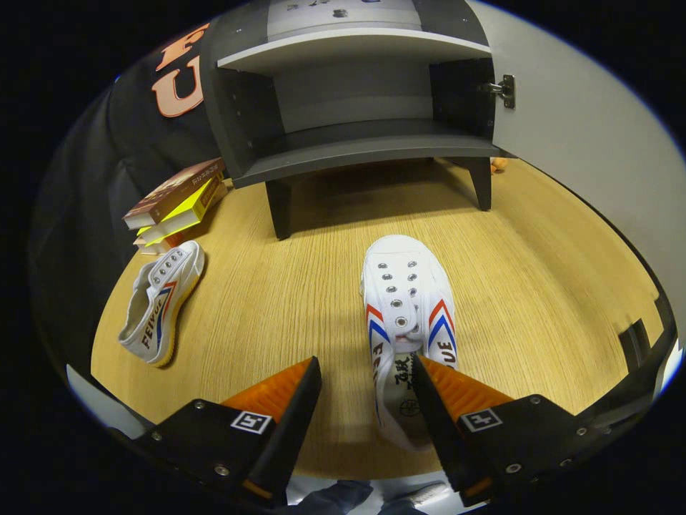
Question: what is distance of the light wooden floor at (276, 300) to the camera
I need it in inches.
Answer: 10 in.

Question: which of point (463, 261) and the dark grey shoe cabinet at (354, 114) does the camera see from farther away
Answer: The dark grey shoe cabinet at (354, 114).

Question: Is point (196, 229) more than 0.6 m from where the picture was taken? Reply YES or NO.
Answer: NO.

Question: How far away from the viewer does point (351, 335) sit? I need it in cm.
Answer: 22 cm.

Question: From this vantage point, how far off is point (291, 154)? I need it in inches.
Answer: 11 in.

